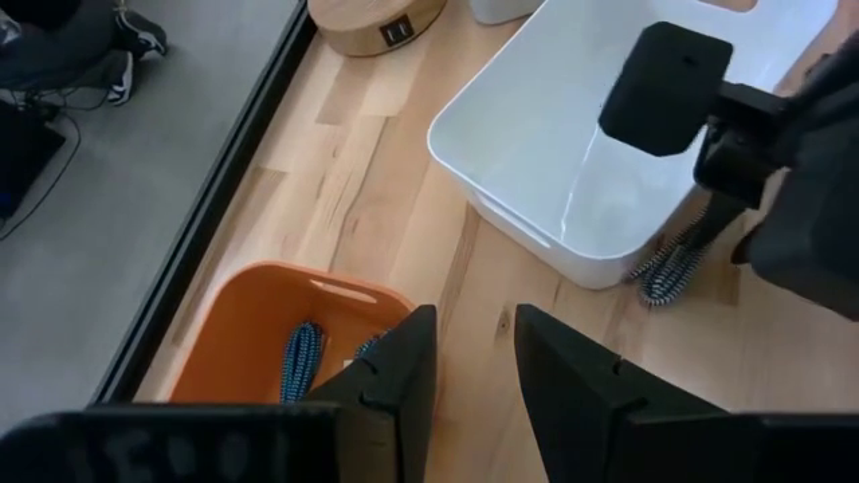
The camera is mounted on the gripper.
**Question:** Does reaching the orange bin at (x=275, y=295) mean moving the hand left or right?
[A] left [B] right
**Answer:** A

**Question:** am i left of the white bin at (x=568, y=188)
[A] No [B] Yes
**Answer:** B

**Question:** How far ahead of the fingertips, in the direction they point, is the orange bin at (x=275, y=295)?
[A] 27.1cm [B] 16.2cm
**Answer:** B

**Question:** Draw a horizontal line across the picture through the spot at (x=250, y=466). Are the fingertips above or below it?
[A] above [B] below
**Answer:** A

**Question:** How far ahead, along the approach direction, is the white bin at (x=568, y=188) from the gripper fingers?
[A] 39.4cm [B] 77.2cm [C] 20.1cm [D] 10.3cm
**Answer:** C

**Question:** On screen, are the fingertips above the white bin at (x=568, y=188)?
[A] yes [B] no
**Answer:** B

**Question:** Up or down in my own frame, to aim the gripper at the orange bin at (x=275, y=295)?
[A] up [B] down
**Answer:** B

